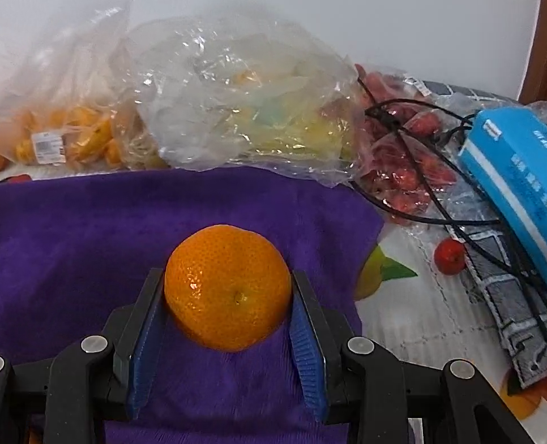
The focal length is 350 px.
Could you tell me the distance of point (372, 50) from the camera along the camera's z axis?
1.264ft

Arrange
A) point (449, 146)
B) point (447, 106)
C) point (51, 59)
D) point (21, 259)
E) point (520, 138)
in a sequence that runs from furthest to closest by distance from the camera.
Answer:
point (447, 106)
point (449, 146)
point (21, 259)
point (520, 138)
point (51, 59)

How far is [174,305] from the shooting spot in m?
0.099

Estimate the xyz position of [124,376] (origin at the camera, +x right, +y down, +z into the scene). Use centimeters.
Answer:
(-3.2, 3.6, 6.7)

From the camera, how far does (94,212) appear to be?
0.920 feet

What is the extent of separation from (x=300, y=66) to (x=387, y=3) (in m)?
0.286

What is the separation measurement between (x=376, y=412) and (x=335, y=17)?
0.403 meters

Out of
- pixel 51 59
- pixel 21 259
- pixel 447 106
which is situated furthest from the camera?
pixel 447 106

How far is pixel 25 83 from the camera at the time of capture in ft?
0.550

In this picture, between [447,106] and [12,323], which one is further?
[447,106]

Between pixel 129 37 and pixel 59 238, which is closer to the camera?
pixel 129 37

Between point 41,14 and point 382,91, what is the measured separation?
31.8 centimetres

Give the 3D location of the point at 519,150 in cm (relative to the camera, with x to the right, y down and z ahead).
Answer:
(19.6, -5.0, 22.1)

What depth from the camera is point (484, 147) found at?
0.253 metres

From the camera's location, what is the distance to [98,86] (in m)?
0.269

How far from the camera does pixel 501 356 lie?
195mm

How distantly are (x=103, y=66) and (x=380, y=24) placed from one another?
0.315 m

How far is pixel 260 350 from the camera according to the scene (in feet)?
0.674

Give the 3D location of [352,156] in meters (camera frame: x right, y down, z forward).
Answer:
(0.055, -0.044, 0.235)

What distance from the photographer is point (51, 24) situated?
176 mm

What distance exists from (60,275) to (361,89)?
0.338 m

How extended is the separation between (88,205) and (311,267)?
0.660 ft

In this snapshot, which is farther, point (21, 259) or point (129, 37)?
point (21, 259)
